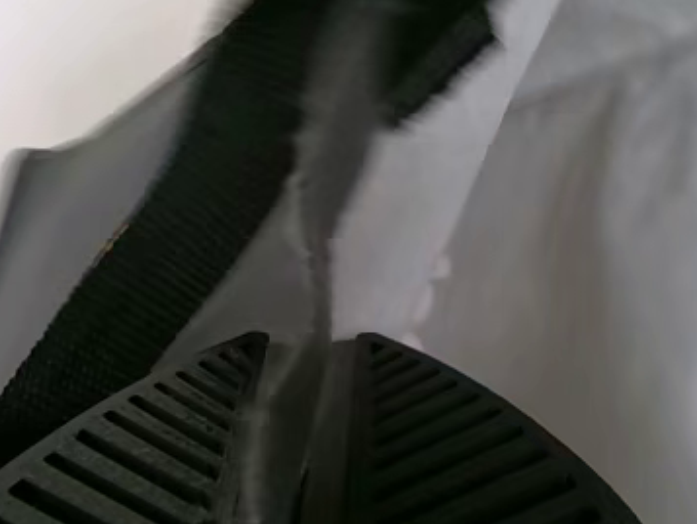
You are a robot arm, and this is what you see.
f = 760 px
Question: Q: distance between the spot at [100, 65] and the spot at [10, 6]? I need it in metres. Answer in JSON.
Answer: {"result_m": 0.062}

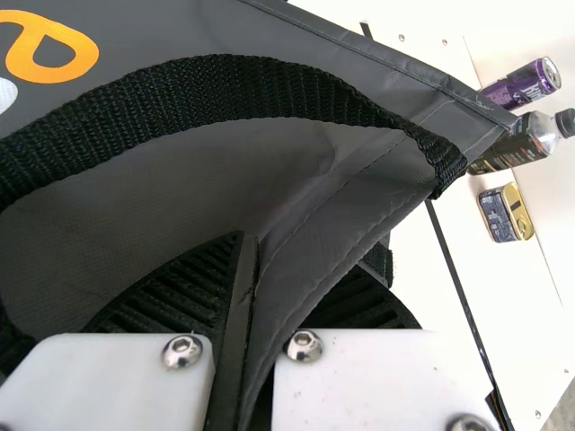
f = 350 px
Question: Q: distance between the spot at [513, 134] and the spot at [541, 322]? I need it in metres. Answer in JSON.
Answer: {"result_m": 0.347}

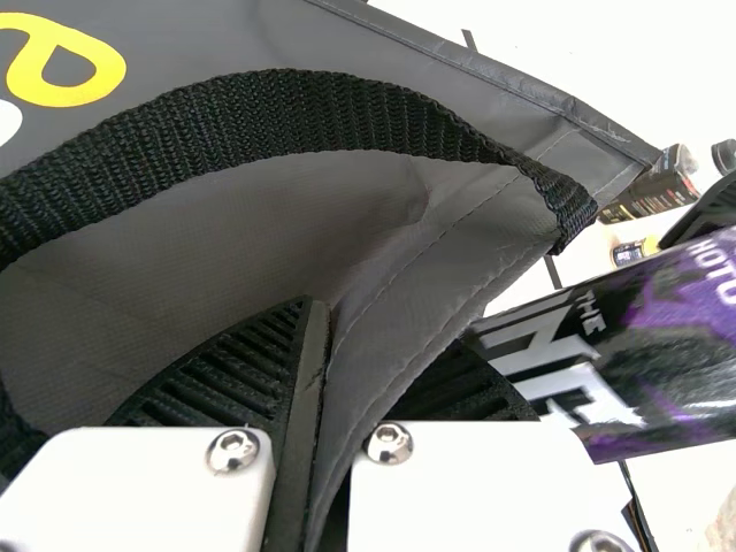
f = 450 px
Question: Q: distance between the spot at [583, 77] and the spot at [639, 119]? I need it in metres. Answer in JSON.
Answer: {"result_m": 0.111}

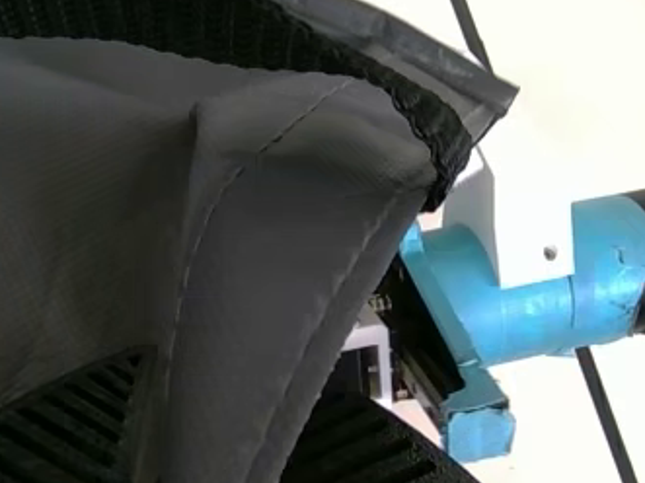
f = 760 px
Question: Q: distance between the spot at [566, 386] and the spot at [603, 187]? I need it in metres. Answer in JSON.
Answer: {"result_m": 0.177}

